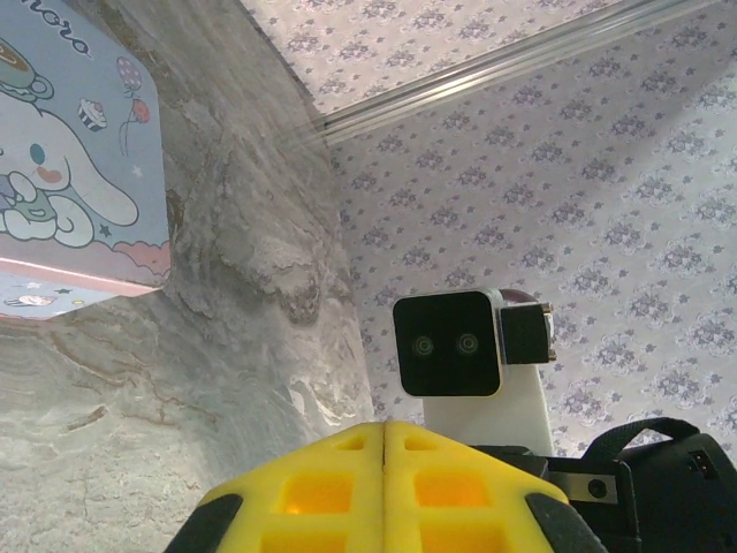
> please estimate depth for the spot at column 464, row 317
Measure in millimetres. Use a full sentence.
The spot at column 464, row 317 lies at roughly 175 mm from the camera.
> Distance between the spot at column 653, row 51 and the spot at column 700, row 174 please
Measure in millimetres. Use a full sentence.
The spot at column 653, row 51 and the spot at column 700, row 174 sit about 233 mm from each other.
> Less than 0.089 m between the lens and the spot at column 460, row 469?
Yes.
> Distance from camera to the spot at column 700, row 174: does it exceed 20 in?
Yes.
